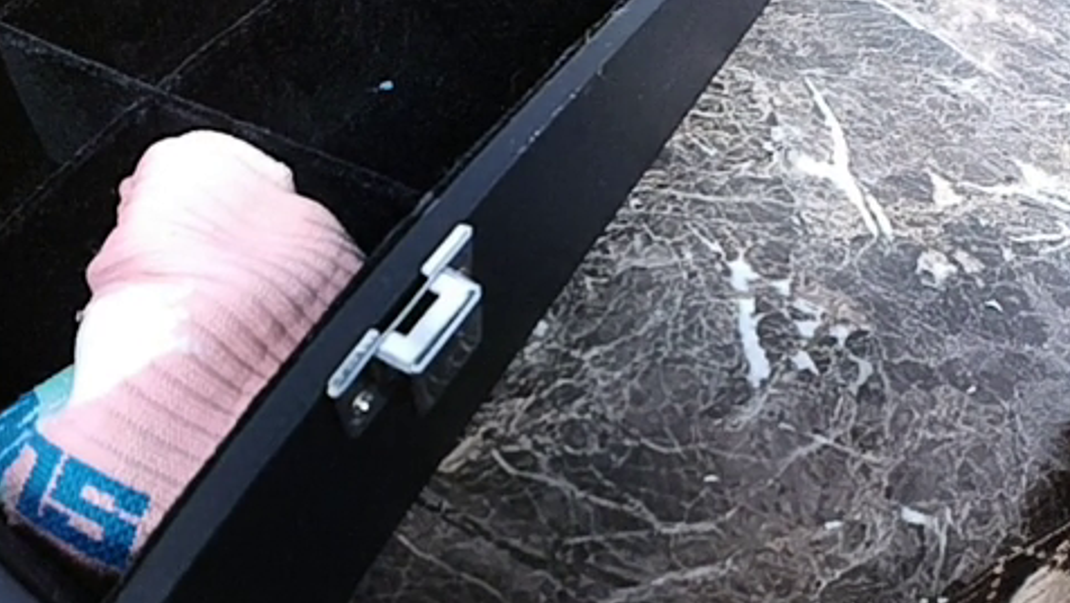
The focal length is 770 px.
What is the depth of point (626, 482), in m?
0.17
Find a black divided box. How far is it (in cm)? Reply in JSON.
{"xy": [470, 50], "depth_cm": 19.8}
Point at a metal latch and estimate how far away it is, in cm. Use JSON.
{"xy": [425, 347], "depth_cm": 9.6}
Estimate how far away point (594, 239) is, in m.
0.20
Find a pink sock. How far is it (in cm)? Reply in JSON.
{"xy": [219, 268], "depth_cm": 11.9}
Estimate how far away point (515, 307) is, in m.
0.16
